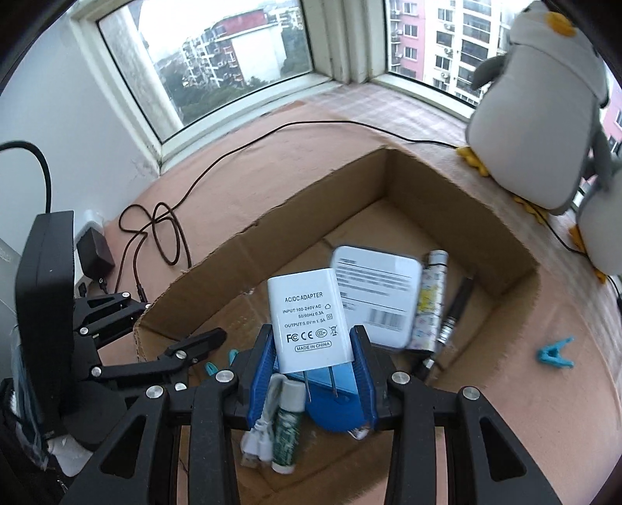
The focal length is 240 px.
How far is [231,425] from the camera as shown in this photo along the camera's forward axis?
6.1cm

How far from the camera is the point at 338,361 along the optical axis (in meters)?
0.099

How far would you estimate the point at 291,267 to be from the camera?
0.688 feet

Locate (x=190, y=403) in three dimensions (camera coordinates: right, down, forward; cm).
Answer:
(-4.1, 4.5, 6.4)

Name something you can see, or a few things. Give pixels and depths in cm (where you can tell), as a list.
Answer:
- lip balm tube (289, 424): 13.4 cm
- teal clip (554, 356)
- grey tin (383, 295): 15.7 cm
- coiled white cable (261, 431)

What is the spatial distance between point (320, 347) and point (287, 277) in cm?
3.6

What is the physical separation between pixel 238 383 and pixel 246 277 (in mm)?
127

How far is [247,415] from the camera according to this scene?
0.062m

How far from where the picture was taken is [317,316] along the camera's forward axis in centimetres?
10.6

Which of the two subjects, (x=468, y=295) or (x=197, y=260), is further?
(x=197, y=260)

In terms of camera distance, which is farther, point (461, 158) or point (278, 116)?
point (278, 116)

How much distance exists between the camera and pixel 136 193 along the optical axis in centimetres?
31.0

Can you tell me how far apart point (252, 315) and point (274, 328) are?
3.76 inches

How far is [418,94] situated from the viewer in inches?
12.95

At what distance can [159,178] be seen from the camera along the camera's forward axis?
0.327m

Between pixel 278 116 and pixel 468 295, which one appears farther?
pixel 278 116

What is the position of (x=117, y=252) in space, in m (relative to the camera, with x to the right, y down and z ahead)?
(-0.286, -0.025, 0.266)

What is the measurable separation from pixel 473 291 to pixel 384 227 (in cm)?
10.0
